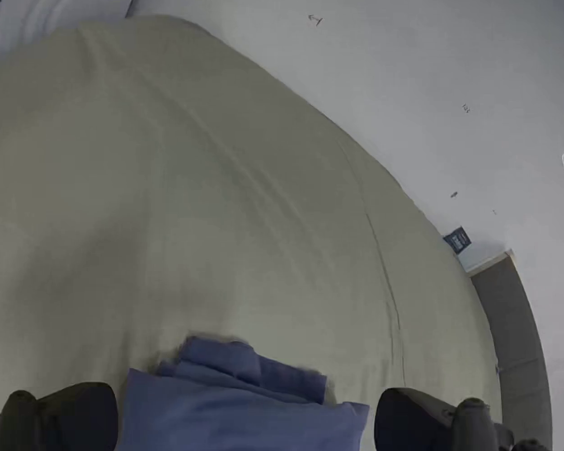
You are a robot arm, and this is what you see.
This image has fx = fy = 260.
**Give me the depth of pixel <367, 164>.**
85.9 centimeters.

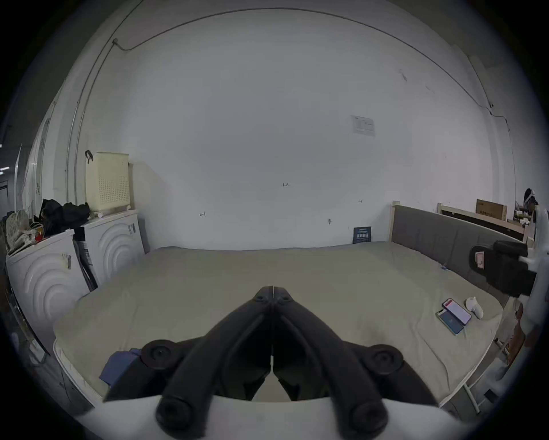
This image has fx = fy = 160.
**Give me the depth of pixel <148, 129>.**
98.8 centimeters.

